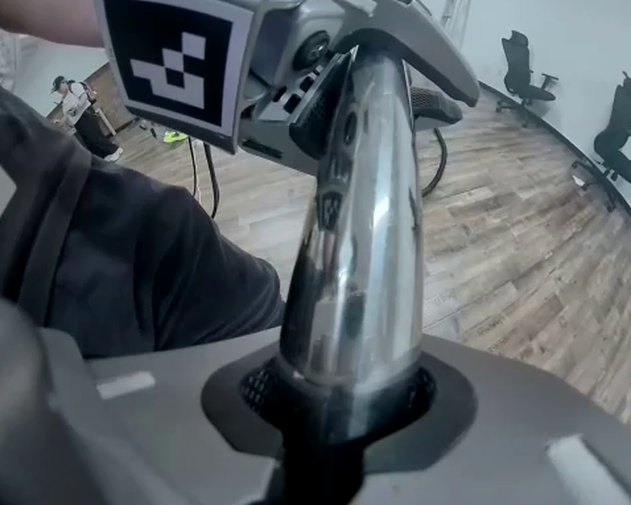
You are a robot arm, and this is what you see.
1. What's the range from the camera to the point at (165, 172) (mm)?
1591 millimetres
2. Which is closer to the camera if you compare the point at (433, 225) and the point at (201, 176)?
The point at (433, 225)
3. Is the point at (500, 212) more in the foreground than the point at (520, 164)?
Yes
